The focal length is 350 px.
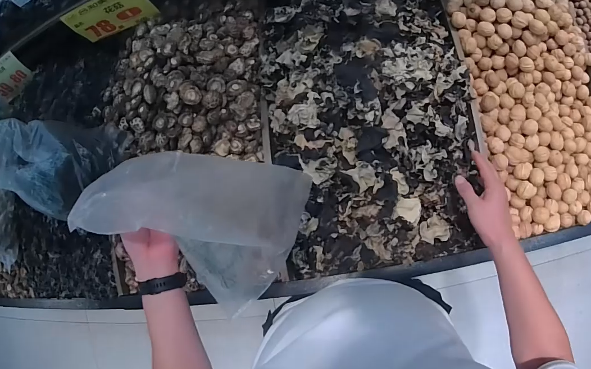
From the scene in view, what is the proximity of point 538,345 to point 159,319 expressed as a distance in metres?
0.521

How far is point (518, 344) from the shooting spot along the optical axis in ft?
1.254

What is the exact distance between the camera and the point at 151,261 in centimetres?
43.5

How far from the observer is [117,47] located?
785 millimetres

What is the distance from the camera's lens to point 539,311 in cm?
37.3

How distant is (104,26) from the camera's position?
2.206ft

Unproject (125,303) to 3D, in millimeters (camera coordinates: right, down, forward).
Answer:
(-416, 269, 716)

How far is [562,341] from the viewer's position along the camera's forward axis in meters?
0.334

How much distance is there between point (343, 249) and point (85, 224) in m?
0.460

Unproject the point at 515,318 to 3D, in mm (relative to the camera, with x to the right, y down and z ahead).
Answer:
(315, 199, 401)

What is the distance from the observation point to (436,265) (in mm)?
628

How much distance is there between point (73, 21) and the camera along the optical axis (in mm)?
612

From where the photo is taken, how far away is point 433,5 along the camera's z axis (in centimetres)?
68.5

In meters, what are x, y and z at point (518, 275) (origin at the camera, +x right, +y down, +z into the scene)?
(0.322, 0.135, 0.416)
